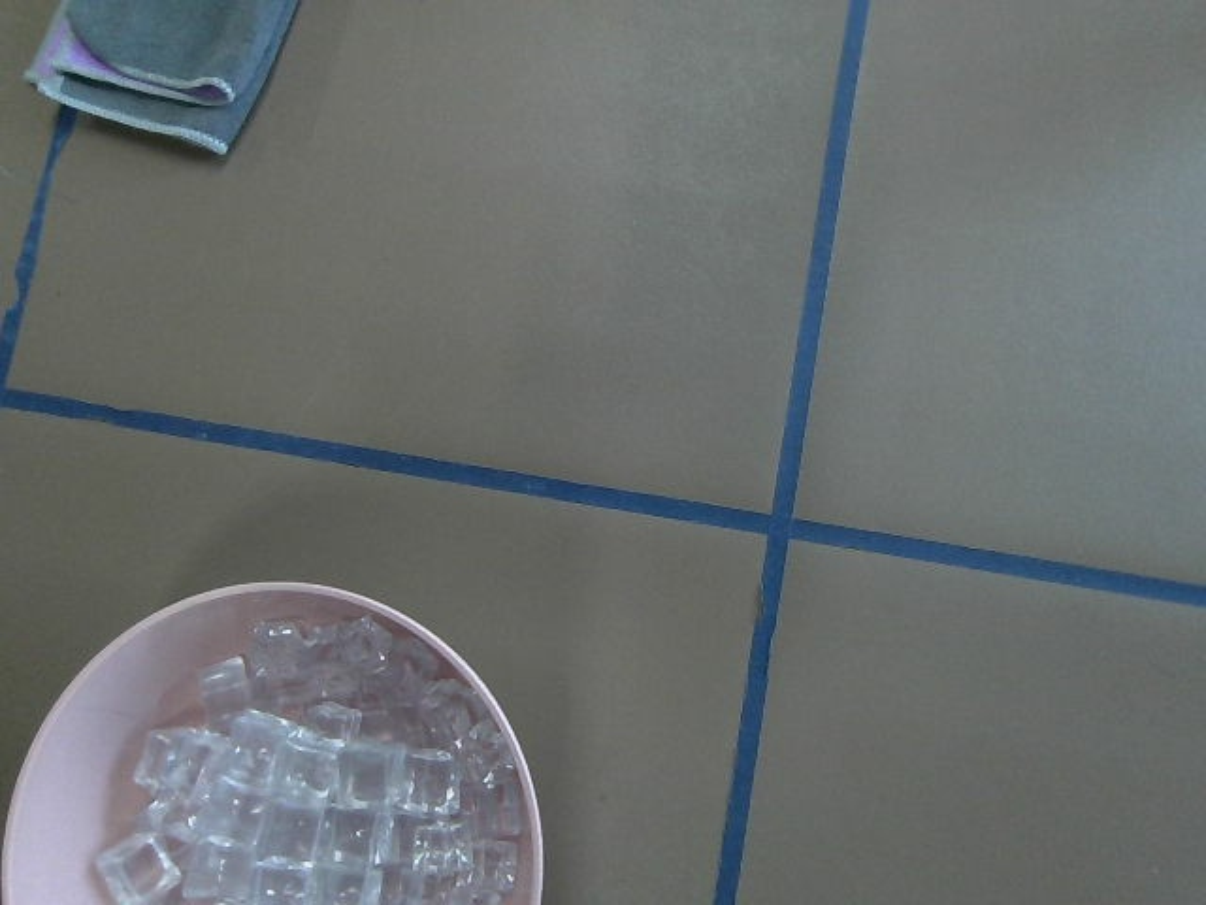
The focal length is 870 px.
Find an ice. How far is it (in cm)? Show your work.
Location: (219, 868)
Endpoints: (190, 867), (252, 870)
Span in pixels = sqrt((252 - 190)**2 + (870 - 867)**2) = 62 px
Real span ~ 2.5 cm
Distance from the camera = focal length * real span / span in pixels = 870 * 2.5 / 62 = 35.1 cm
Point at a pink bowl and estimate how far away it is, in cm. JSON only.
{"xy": [78, 802], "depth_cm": 35.2}
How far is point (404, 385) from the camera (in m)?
0.439
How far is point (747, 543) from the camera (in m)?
0.423
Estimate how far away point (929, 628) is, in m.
0.415
